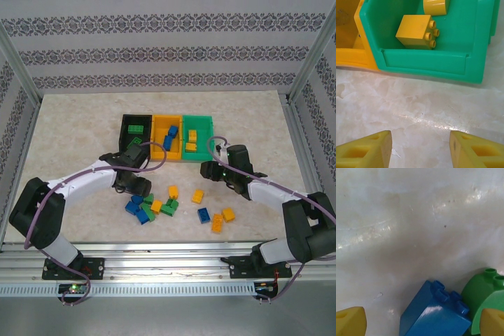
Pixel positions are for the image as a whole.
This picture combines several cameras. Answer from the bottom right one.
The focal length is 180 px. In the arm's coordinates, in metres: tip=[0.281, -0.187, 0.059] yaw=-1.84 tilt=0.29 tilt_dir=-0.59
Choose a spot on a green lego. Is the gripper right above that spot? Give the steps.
Green lego: pixel (490, 295)
Where the gripper would land: (417, 285)
Gap right in the picture ≈ 0.044 m
Gap up in the picture ≈ 0.003 m
Picture right, in the arm's axes = (cos(yaw), sin(yaw)) = (cos(-1.84), sin(-1.84)) = (-0.266, -0.964)
Picture up, in the arm's axes = (-sin(yaw), cos(yaw)) = (0.964, -0.266)
Move = gap right × picture right + gap up × picture up = 0.044 × (-0.266, -0.964) + 0.003 × (0.964, -0.266) = (-0.009, -0.043) m
Goal = tip + move = (0.281, -0.187) + (-0.009, -0.043) = (0.272, -0.230) m
Length of the move = √((-0.009)² + (-0.043)²) = 0.044 m
Lined up (within 0.02 m)? 0.044 ≥ 0.02, so no
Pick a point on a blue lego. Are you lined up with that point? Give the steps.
Blue lego: pixel (434, 320)
Where the gripper would land: (417, 285)
Gap right in the picture ≈ 0.009 m
Gap up in the picture ≈ -0.013 m
Picture right, in the arm's axes = (cos(yaw), sin(yaw)) = (cos(-1.84), sin(-1.84)) = (-0.266, -0.964)
Picture up, in the arm's axes = (-sin(yaw), cos(yaw)) = (0.964, -0.266)
Move = gap right × picture right + gap up × picture up = 0.009 × (-0.266, -0.964) + (-0.013) × (0.964, -0.266) = (-0.015, -0.005) m
Goal = tip + move = (0.281, -0.187) + (-0.015, -0.005) = (0.266, -0.192) m
Length of the move = √((-0.015)² + (-0.005)²) = 0.016 m
Lined up (within 0.02 m)? 0.016 < 0.02, so yes
